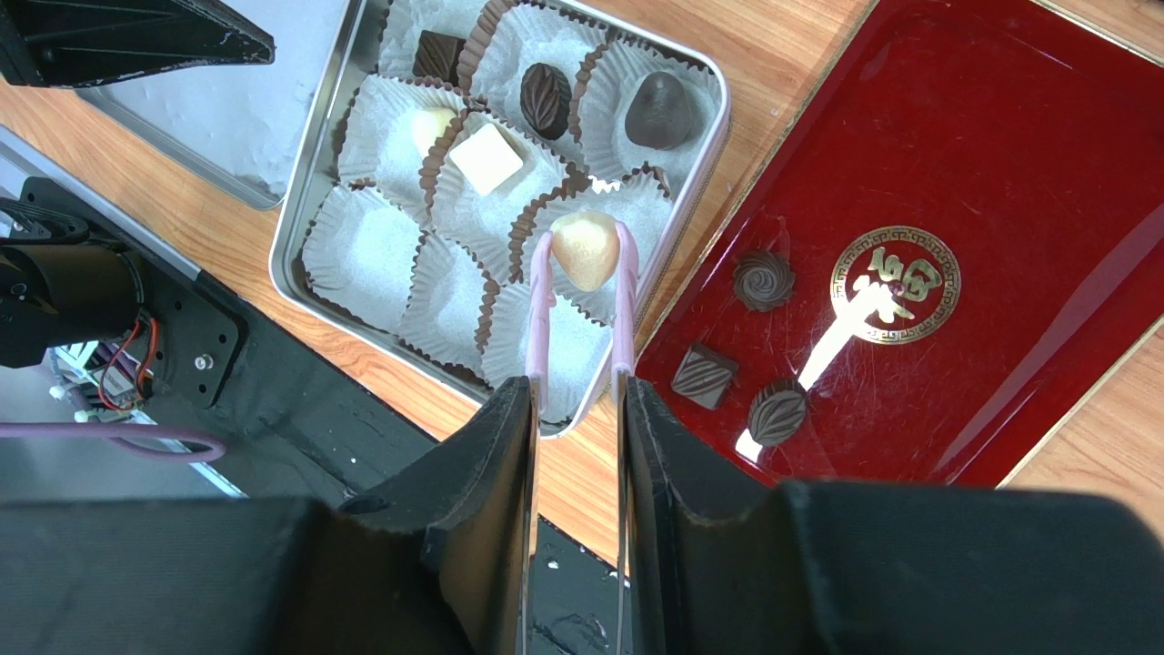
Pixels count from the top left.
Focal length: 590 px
(1) To make space for a caption beside the round dark chocolate located at (x=766, y=278), away from the paper cup located at (x=361, y=244), should the image be padded on the left or right edge?
Solution: Right.
(2) If I want to set a napkin beside the round dark chocolate located at (x=766, y=278) on the side facing the paper cup located at (x=361, y=244), which side of the round dark chocolate located at (x=766, y=278) is that in the image, left or right?
Solution: Left.
